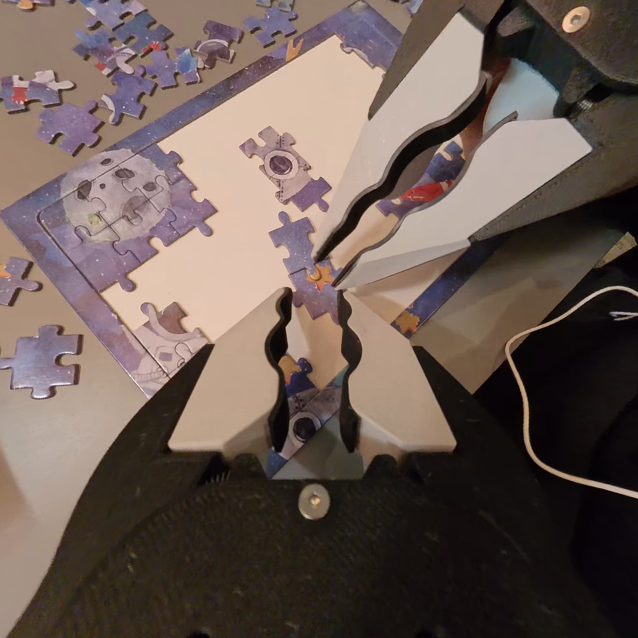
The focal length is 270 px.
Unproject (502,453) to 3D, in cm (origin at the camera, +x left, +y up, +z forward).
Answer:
(-4.3, -3.1, 6.2)

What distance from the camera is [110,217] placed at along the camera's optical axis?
16.2 centimetres

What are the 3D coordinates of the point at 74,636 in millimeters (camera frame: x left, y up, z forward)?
(33, -43, 36)

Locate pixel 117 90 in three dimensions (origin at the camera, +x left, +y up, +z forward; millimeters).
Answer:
(135, 154, 180)

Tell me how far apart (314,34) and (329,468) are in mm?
305

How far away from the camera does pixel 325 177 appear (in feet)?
0.59

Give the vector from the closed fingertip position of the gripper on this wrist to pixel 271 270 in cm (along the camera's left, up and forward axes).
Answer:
(2.9, 1.5, 1.2)

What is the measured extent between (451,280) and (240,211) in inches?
5.66

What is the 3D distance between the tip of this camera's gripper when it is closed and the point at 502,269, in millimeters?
127

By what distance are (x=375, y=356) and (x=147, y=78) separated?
0.25 m

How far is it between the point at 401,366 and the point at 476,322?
112 millimetres

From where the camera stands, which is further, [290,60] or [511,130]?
[290,60]

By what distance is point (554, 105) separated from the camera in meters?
0.09

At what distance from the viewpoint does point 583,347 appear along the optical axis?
0.553ft

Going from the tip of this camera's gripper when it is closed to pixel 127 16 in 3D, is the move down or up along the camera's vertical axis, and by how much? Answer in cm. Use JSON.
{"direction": "up", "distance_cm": 20.6}

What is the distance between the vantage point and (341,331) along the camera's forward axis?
0.529 feet

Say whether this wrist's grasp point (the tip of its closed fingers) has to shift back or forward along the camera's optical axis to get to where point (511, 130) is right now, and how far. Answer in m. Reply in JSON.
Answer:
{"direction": "back", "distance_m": 0.062}

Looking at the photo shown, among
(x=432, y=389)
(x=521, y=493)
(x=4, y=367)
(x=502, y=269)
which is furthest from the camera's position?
(x=502, y=269)

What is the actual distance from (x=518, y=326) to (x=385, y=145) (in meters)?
0.14

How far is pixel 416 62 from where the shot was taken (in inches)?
3.92

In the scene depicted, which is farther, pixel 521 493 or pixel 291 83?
pixel 291 83

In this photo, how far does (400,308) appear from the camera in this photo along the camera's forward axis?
0.17 m

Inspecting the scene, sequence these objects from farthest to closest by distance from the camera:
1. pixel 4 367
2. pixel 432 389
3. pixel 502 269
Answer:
pixel 502 269 → pixel 4 367 → pixel 432 389

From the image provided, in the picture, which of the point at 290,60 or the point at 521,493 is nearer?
the point at 521,493

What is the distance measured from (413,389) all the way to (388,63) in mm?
252

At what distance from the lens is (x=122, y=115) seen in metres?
0.18

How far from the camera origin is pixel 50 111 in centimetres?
17.1
